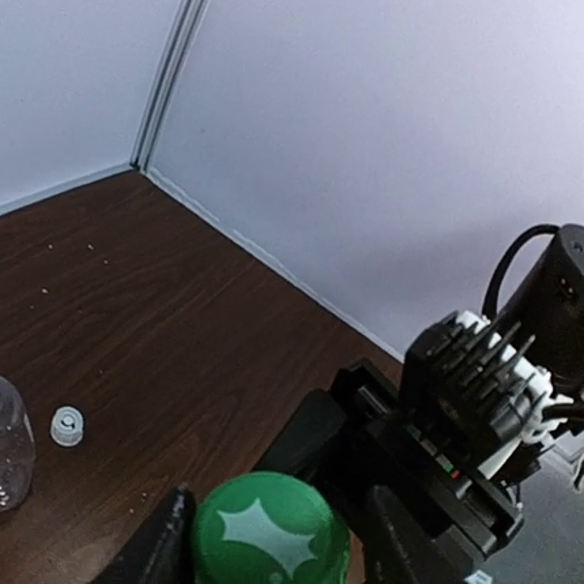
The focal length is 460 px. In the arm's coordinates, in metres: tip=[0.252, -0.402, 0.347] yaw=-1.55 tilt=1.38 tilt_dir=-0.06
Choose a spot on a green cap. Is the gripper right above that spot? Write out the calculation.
Green cap: at (266, 528)
Going straight down, the gripper lands at: (280, 508)
Error right in the image ≈ -0.007 m
Error up in the image ≈ -0.011 m
Image right, in the arm's axes = (cos(yaw), sin(yaw)) = (cos(-1.55), sin(-1.55)) = (0.021, -1.000)
Image up, in the arm's axes = (-sin(yaw), cos(yaw)) = (1.000, 0.021)
Move = error right × image right + error up × image up = -0.007 × (0.021, -1.000) + (-0.011) × (1.000, 0.021) = (-0.011, 0.007) m
Goal = tip + move = (0.252, -0.402) + (-0.011, 0.007) = (0.241, -0.395) m
Length of the move = √((-0.011)² + 0.007²) = 0.013 m
Lined up (within 0.02 m)? 0.013 < 0.02, so yes
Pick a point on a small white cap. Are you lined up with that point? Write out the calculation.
Small white cap: at (66, 430)
Going straight down, the gripper lands at: (280, 508)
Error right in the image ≈ -0.090 m
Error up in the image ≈ 0.177 m
Image right, in the arm's axes = (cos(yaw), sin(yaw)) = (cos(-1.55), sin(-1.55)) = (0.021, -1.000)
Image up, in the arm's axes = (-sin(yaw), cos(yaw)) = (1.000, 0.021)
Move = error right × image right + error up × image up = -0.090 × (0.021, -1.000) + 0.177 × (1.000, 0.021) = (0.175, 0.094) m
Goal = tip + move = (0.252, -0.402) + (0.175, 0.094) = (0.427, -0.308) m
Length of the move = √(0.175² + 0.094²) = 0.199 m
Lined up (within 0.02 m)? 0.199 ≥ 0.02, so no
